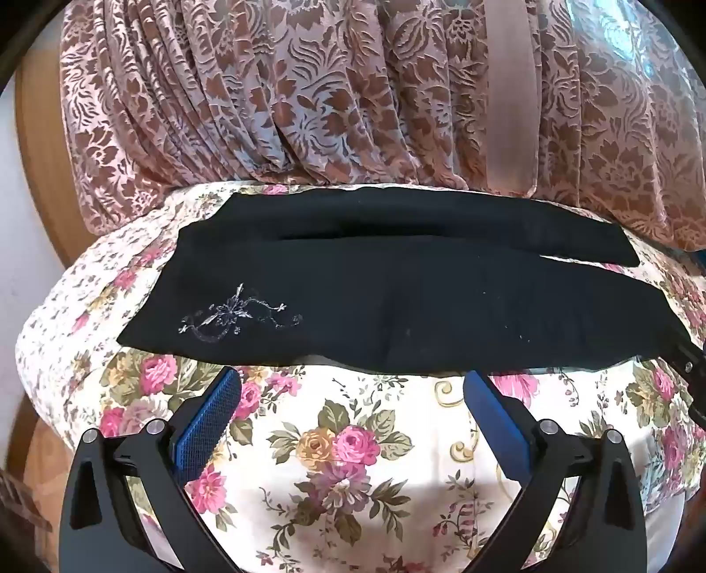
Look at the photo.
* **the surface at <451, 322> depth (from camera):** 9.7 inches
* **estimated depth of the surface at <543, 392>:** 7.3 inches
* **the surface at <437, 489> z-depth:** 5.8 inches
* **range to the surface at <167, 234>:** 18.1 inches
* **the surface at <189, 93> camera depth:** 14.3 inches
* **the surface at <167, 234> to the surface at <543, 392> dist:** 25.7 inches
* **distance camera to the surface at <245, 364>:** 9.2 inches
